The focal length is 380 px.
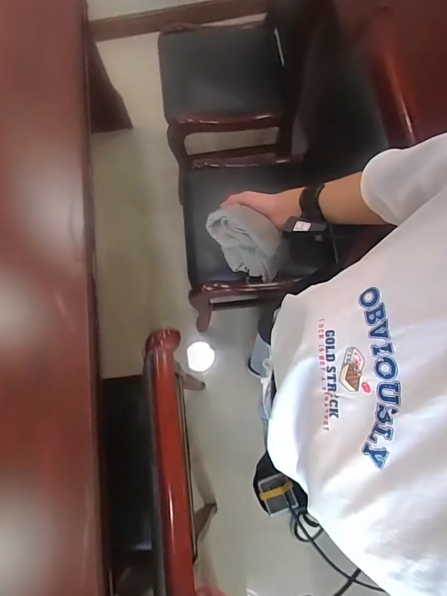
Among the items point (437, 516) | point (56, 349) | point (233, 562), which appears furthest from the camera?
point (56, 349)

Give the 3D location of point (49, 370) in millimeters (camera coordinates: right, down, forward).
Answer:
(-999, 415, 2172)

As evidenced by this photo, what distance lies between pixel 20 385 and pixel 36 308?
42.0 centimetres

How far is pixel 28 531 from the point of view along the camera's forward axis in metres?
1.64

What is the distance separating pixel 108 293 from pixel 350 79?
1188 mm

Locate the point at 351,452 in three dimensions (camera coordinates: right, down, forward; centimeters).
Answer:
(9.0, 10.8, 26.5)

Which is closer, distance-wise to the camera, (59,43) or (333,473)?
(333,473)

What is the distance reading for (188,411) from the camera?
1398mm

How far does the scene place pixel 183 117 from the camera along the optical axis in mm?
1242

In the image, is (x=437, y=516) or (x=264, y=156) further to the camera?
(x=264, y=156)

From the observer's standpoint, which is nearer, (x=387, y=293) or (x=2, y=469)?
(x=387, y=293)

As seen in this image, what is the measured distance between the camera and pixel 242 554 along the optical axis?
1174 mm

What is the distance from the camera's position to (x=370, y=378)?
262 mm

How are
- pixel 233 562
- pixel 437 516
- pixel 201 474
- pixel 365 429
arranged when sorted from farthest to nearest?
pixel 201 474, pixel 233 562, pixel 365 429, pixel 437 516

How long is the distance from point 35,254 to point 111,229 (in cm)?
64.6

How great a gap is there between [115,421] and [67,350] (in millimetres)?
1383

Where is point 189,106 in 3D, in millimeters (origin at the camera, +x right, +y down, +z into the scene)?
(-110, -620, 1227)

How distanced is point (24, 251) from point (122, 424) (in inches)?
51.09

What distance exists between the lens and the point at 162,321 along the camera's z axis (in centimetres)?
159.7

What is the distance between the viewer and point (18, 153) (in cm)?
159.9

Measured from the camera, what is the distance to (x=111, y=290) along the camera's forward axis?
1528mm

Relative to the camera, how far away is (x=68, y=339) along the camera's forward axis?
2.22m

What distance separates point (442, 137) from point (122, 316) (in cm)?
136.6
